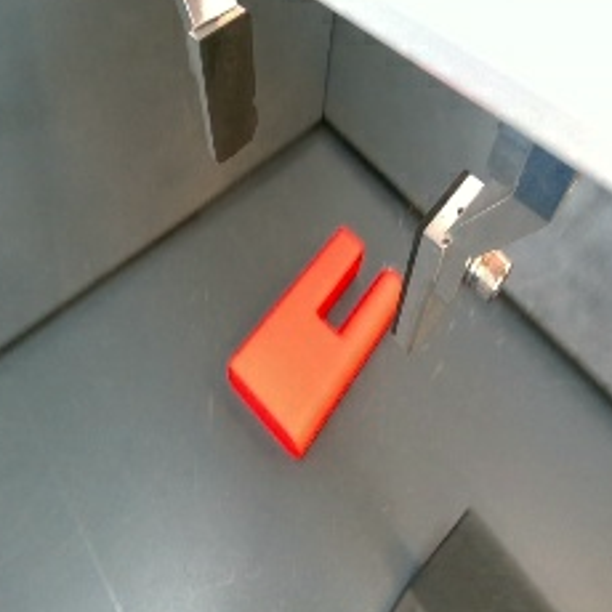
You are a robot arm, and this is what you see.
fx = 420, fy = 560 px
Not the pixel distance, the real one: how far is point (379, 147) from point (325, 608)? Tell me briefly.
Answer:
0.227 meters
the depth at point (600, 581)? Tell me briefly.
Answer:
0.209 meters.
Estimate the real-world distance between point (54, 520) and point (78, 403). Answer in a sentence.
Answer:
I'd say 0.045 meters.
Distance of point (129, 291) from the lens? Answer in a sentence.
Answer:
It's roughly 0.250 meters from the lens.
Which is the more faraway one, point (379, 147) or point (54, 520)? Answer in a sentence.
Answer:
Point (379, 147), it's more distant.
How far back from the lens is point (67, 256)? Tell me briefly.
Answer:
Maybe 0.231 meters.
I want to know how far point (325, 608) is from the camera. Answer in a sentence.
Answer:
The depth is 0.190 meters.
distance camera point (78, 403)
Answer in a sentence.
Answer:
It's roughly 0.218 meters from the lens.
